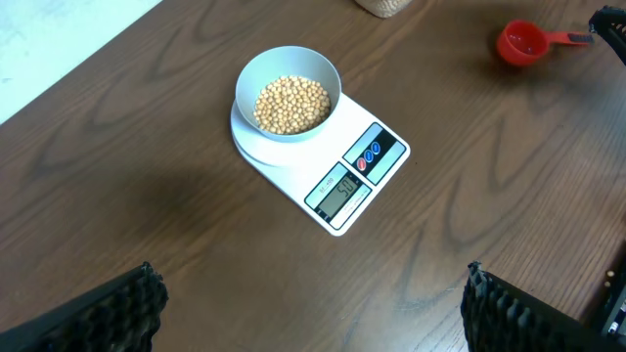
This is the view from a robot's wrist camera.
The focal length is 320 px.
The lateral offset of the display from the gripper fingertips is 2.0 centimetres right.
The separation between the fingertips and the bowl at (286, 60) measures 35.0 centimetres.
The left/right displacement of the scale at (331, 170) relative to the tool tip is 2.0 centimetres right.
For the fingertips to be even with the scale, the arm must advance 28.9 centimetres.
The along-axis distance from the fingertips to the display works out to 26.1 centimetres.
